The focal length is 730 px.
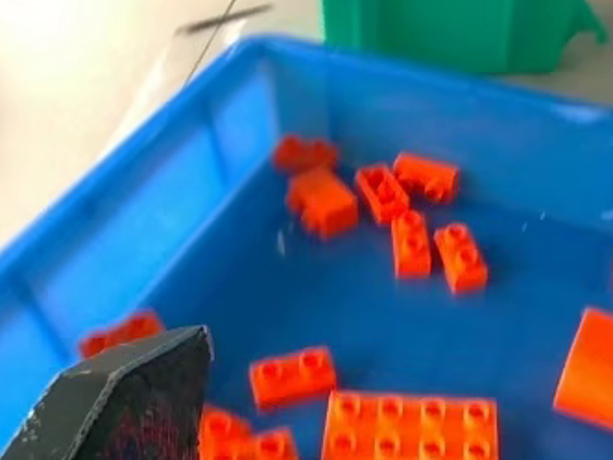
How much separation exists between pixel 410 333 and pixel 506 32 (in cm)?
19.6

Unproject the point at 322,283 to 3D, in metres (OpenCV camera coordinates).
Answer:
(0.007, 0.022, 0.302)

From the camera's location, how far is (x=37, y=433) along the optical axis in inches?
2.71

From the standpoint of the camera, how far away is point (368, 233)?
32.2 centimetres

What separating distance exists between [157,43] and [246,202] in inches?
6.64

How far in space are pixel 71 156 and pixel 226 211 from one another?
95 millimetres

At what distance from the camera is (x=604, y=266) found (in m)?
0.292

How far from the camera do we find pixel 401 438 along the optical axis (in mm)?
235

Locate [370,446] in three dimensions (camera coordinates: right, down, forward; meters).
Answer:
(0.021, 0.071, 0.234)

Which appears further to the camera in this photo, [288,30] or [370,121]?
[288,30]

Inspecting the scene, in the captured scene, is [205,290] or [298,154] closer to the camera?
[205,290]

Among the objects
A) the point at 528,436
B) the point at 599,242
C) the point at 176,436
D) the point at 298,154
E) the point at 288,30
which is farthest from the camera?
the point at 288,30

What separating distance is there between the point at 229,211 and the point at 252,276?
0.136 ft

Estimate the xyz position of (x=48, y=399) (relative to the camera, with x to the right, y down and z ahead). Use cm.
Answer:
(-2.5, 1.7, 7.3)

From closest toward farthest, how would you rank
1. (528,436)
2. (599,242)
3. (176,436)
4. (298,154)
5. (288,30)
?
1. (176,436)
2. (528,436)
3. (599,242)
4. (298,154)
5. (288,30)

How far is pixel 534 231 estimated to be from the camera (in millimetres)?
312

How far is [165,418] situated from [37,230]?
0.611ft

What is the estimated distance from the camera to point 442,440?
0.753 feet

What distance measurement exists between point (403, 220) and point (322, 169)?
5.9cm

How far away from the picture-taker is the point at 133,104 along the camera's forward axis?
1.357ft

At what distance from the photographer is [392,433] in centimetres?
23.5

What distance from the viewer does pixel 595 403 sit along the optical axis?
0.231 meters

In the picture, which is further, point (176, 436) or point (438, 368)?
point (438, 368)
